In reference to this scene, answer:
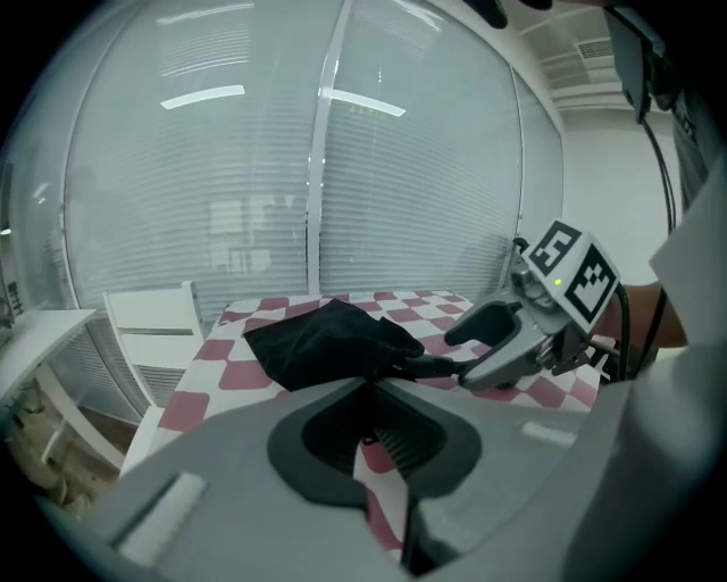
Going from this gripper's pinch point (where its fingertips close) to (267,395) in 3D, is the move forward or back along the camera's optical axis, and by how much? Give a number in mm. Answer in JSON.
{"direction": "forward", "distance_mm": 79}

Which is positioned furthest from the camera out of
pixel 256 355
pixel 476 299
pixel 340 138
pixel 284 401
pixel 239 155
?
pixel 476 299

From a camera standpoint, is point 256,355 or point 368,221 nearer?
point 256,355

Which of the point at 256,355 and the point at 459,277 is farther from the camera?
the point at 459,277

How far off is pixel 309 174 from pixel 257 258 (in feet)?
0.898

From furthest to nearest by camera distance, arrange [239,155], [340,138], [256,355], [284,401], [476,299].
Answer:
[476,299] > [340,138] > [239,155] > [256,355] > [284,401]

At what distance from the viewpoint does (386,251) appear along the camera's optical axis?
568mm

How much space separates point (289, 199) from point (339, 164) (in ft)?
0.579

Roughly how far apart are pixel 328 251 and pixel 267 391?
0.405m

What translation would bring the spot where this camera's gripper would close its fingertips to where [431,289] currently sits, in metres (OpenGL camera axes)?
(0.263, 0.069, -0.588)

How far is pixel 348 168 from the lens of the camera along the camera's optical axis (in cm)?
43.6

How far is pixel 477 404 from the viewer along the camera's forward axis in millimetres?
60

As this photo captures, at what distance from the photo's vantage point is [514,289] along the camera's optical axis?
16.5 cm

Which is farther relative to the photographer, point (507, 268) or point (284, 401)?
point (507, 268)

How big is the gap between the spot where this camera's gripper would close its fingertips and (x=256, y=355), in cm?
24.9

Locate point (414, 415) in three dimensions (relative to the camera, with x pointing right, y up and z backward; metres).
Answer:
(0.021, -0.055, -0.066)

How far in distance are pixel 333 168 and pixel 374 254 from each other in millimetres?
290

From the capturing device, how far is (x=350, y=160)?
0.429m

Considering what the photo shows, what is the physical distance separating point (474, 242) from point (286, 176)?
0.776 m

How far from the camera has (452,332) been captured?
206 millimetres

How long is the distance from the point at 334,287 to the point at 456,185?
0.607 m

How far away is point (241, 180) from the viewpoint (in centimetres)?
34.5

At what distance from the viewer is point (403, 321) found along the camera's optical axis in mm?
420

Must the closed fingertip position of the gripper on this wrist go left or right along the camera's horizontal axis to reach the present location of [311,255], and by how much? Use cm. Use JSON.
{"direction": "left", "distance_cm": 16.4}

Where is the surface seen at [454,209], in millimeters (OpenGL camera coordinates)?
(351, 332, -599)

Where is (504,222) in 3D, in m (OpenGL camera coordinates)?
(0.732, 0.376, -0.726)

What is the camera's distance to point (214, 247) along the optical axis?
0.375 metres
